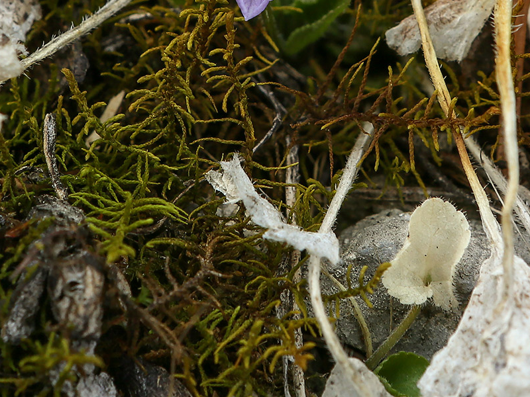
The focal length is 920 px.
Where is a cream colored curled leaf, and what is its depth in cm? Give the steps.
Position in the image: (429, 255)
Endpoints: (411, 304), (448, 203)
Apparent size = √((448 − 411)² + (304 − 203)²) = 108 px
Real size ≈ 1.2 cm
Depth = focal length × real size / apparent size = 920 × 1.2 / 108 = 10.2 cm
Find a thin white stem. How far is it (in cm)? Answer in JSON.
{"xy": [505, 48], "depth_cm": 9.7}
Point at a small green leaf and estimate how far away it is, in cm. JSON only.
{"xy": [305, 16], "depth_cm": 12.0}
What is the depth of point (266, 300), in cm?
10.0
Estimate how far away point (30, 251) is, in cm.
9.2
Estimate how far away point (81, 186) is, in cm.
10.5
